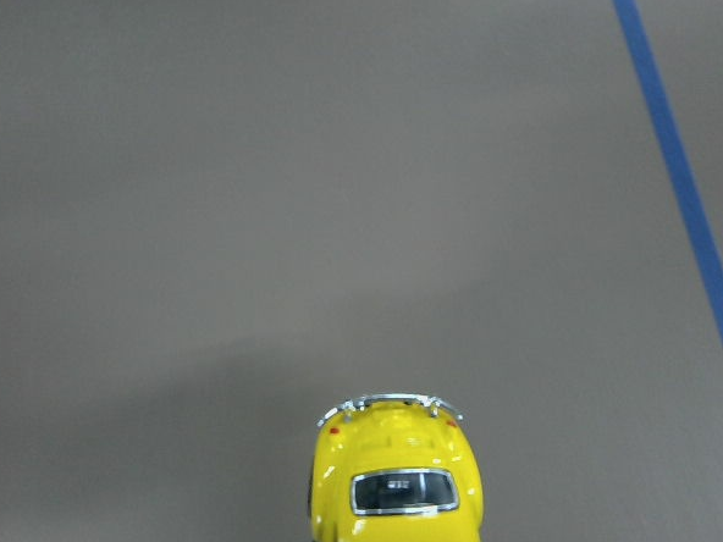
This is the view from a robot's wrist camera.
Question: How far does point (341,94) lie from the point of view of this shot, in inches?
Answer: 11.3

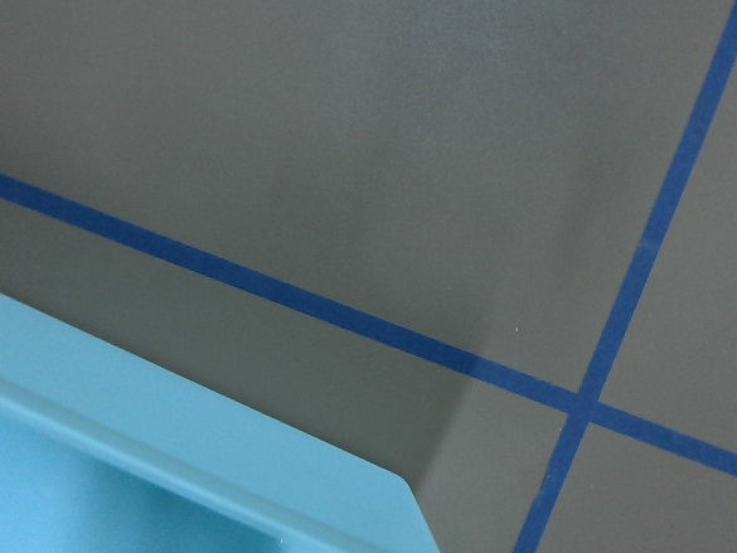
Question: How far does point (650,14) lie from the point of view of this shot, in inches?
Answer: 9.8

